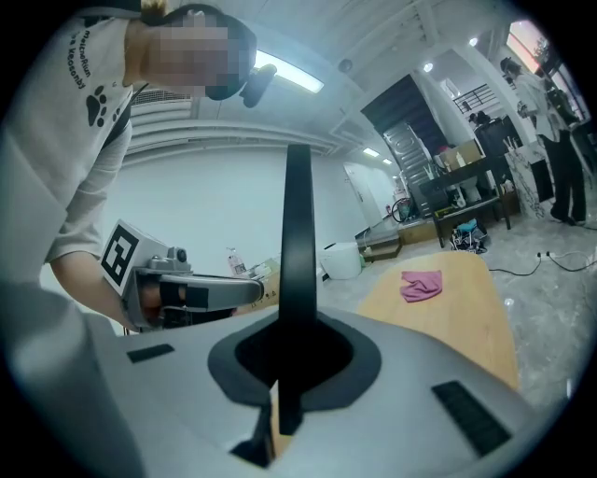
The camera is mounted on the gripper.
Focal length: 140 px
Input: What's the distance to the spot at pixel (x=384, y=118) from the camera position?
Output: 2.11 metres
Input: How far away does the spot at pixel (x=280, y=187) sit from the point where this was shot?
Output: 2.19 metres
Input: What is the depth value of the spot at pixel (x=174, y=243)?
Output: 1.24 metres
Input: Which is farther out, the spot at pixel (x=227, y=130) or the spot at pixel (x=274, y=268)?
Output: The spot at pixel (x=227, y=130)
